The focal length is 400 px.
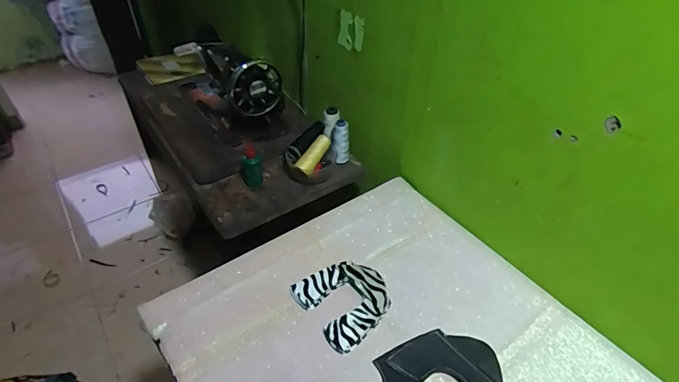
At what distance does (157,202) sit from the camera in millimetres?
1688

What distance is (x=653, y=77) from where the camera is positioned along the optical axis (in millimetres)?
480

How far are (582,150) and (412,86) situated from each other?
1.246 ft

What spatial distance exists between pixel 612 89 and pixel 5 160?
2411 mm

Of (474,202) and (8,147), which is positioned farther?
(8,147)

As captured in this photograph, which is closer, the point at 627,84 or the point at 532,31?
the point at 627,84

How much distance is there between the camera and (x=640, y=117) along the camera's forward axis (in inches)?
20.00

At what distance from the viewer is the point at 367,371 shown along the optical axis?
24.55 inches

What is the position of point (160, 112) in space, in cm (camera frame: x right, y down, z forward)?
(-49.5, -21.7, 111.1)

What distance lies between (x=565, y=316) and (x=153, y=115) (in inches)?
43.64

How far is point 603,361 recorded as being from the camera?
0.640 meters

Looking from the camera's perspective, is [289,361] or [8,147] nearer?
[289,361]

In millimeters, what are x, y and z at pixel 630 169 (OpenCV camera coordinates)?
(389, -29, 536)

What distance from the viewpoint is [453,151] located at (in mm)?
808

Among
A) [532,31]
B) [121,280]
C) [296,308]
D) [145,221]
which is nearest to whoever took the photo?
[532,31]

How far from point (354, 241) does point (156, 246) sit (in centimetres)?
119.8

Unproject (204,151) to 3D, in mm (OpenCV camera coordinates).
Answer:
(-348, -101, 1033)

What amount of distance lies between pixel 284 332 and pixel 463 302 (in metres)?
0.318

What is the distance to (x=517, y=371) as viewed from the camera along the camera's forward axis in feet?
2.065

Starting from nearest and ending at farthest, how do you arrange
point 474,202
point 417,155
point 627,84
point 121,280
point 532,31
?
point 627,84 → point 532,31 → point 474,202 → point 417,155 → point 121,280

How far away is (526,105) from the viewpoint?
2.113 feet

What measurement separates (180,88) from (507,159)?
3.078 ft

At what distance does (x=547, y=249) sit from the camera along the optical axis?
2.276ft
